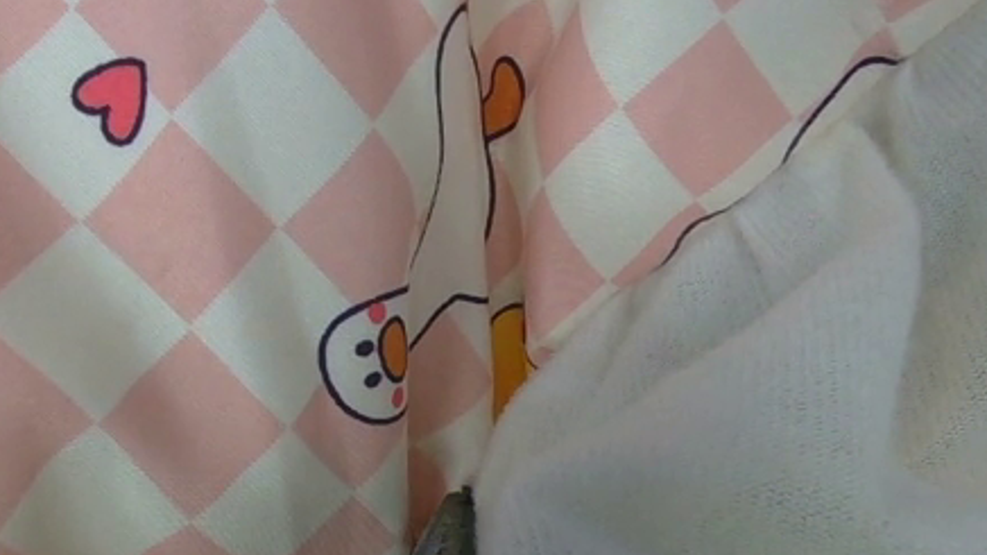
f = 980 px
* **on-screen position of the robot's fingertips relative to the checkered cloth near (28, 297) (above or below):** Below.
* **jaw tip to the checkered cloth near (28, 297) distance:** 0.073 metres.
